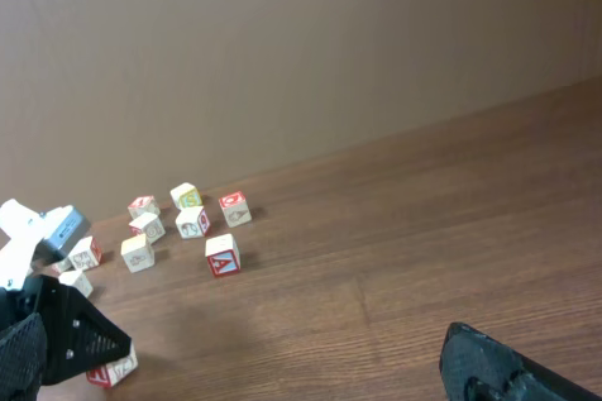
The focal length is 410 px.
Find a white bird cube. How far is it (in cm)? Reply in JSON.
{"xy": [137, 249], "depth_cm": 47.8}
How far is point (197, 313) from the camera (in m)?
0.390
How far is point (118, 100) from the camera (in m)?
0.583
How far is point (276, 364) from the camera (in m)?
0.311
